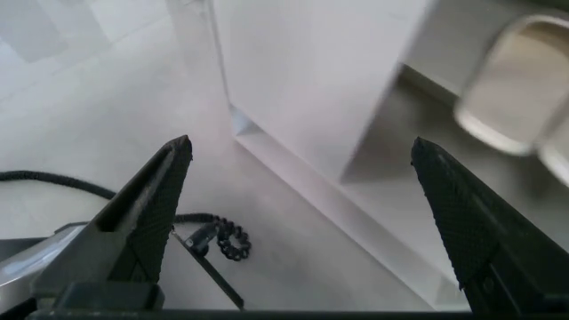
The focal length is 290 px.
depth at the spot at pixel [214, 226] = 0.497 meters.
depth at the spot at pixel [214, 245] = 0.494 meters.
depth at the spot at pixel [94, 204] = 0.517 meters.
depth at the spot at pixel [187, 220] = 0.506 meters.
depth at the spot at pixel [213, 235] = 0.491 meters.
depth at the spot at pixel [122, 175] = 0.553 meters.
